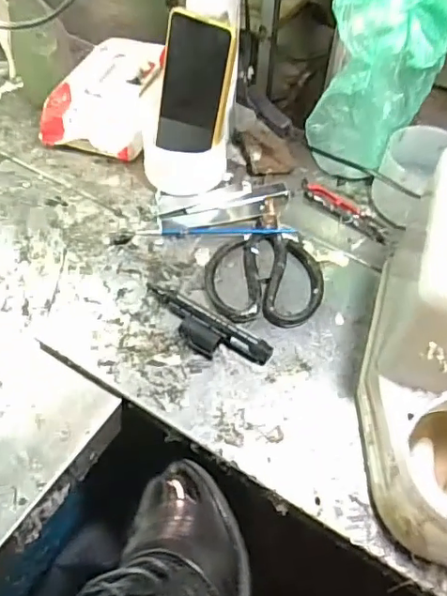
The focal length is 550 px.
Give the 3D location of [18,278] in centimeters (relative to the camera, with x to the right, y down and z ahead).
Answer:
(-19.3, -1.9, 52.0)

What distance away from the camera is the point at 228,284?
512 millimetres

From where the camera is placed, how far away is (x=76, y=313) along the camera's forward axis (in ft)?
1.61

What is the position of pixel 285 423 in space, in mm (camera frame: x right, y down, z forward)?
(49, 99, 438)

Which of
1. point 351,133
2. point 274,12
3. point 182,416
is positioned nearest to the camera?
point 182,416

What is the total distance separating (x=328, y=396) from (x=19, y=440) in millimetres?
245

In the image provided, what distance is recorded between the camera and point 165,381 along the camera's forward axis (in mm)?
453

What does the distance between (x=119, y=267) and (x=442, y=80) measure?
2.452 feet

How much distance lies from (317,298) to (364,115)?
188 mm

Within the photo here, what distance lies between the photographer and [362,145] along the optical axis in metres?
0.55

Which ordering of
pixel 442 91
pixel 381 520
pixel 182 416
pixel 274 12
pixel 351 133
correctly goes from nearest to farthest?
pixel 381 520, pixel 182 416, pixel 351 133, pixel 442 91, pixel 274 12

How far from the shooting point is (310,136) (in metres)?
0.57

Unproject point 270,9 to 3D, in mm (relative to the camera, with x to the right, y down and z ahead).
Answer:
(88, -532, 994)

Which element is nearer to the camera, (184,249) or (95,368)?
(95,368)

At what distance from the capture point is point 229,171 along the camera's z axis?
2.025 ft

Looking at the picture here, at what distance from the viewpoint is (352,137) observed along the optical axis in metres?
0.55

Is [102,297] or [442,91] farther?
[442,91]

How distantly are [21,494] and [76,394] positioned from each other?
0.08 meters

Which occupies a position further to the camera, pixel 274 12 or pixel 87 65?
pixel 274 12

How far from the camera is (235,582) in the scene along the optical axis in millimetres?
335

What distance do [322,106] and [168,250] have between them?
0.21 m

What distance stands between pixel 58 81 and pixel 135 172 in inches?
5.88

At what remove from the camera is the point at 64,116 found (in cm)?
60.0
